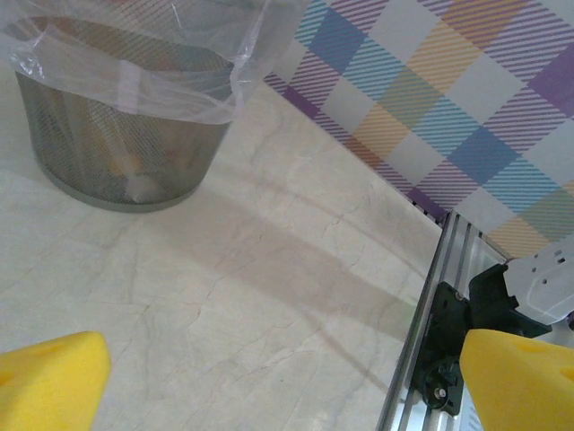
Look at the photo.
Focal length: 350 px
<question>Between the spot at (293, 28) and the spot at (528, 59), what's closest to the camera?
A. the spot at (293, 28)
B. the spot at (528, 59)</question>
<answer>A</answer>
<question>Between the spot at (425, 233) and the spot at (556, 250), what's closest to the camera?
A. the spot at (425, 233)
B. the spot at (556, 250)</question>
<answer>B</answer>
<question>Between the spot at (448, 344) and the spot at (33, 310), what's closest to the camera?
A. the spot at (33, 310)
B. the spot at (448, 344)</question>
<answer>A</answer>
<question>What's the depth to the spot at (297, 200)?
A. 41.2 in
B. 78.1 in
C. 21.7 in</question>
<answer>C</answer>
